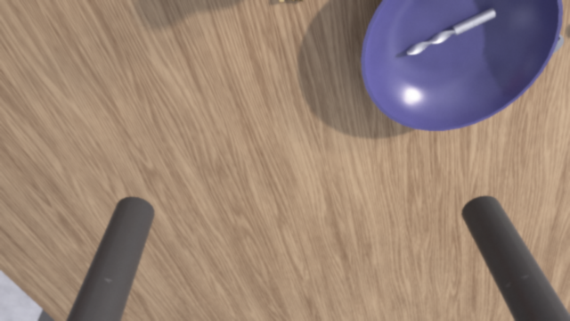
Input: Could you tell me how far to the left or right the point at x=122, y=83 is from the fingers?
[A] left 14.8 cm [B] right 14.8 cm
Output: A
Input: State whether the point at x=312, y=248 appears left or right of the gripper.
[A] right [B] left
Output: A
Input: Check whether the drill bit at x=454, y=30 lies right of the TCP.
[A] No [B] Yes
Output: B
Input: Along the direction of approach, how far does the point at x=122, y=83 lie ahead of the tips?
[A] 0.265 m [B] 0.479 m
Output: A
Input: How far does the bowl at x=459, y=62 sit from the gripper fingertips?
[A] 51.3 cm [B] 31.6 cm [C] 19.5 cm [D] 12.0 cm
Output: B
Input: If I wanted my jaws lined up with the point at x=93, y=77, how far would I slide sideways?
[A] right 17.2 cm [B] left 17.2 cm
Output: B
